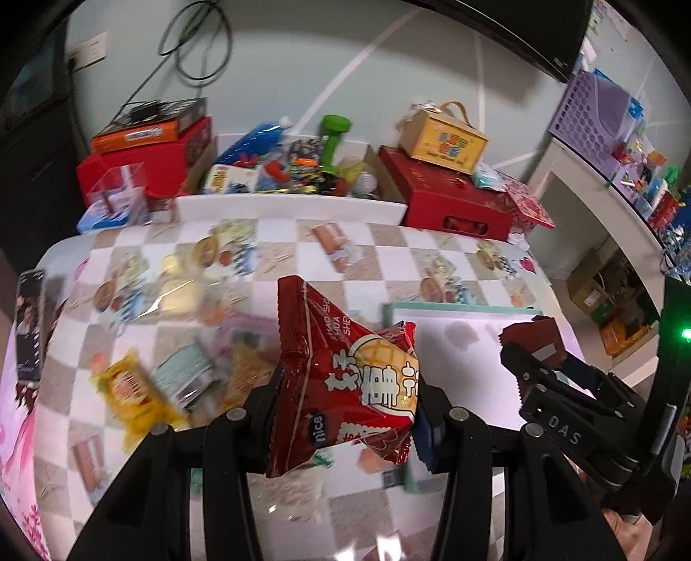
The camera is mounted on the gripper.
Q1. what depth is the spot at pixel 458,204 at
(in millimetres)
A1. 535mm

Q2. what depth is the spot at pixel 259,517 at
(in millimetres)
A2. 159mm

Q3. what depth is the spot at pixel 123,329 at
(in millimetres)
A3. 246mm

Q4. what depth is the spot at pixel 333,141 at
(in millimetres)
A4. 576mm

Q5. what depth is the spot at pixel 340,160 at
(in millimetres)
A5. 647mm

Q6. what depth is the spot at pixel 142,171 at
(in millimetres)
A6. 377mm

